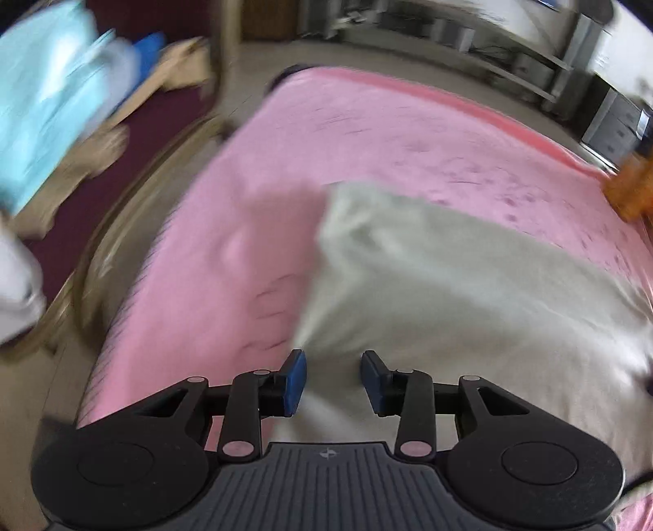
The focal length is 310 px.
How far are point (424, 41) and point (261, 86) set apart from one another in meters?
1.17

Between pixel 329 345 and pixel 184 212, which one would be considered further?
pixel 184 212

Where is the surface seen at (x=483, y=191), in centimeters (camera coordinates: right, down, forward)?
(15.2, -9.4, 26.0)

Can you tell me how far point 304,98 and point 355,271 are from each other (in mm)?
266

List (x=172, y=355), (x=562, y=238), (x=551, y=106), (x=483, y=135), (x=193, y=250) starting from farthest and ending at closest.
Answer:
(x=551, y=106) > (x=483, y=135) > (x=562, y=238) > (x=193, y=250) > (x=172, y=355)

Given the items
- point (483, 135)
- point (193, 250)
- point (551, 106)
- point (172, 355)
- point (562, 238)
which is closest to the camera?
point (172, 355)

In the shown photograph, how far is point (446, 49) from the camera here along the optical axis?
1378 millimetres

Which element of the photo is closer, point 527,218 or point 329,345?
point 329,345

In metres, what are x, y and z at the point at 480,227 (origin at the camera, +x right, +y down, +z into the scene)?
(0.127, -0.051, 0.229)

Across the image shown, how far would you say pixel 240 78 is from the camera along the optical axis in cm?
115.2

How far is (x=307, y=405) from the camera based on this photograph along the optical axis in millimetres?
141

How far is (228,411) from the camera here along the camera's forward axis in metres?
0.07

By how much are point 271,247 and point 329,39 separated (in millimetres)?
2137

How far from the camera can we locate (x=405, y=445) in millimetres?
61

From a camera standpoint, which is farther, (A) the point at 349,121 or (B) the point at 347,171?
(A) the point at 349,121

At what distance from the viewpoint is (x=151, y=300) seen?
0.560ft

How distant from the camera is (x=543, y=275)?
0.21 m

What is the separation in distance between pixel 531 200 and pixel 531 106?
2117 millimetres

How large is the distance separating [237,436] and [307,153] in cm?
24.9

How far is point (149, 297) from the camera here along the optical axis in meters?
0.17

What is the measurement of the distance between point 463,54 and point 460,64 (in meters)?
0.16

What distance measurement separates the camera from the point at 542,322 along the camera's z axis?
180 mm

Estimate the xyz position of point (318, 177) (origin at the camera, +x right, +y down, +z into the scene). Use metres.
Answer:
(-0.009, -0.091, 0.240)
